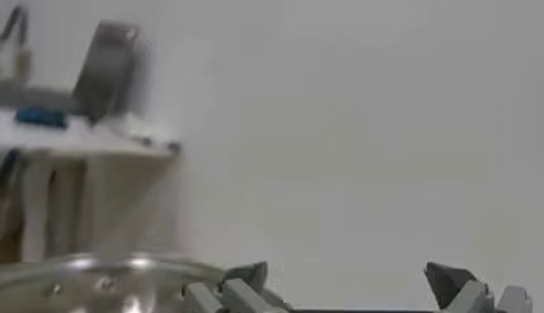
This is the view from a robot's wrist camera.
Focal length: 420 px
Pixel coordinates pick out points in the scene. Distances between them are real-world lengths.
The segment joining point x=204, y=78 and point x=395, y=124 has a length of 21.0 inches.
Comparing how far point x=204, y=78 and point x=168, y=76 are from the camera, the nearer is point x=204, y=78.
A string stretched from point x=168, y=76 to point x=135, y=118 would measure 8.4 inches.
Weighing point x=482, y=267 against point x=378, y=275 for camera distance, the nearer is point x=482, y=267.
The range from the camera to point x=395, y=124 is 20.3 inches.
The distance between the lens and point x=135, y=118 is 48.5 inches.
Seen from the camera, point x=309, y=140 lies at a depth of 25.6 inches.
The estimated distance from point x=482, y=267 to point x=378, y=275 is 5.7 inches.
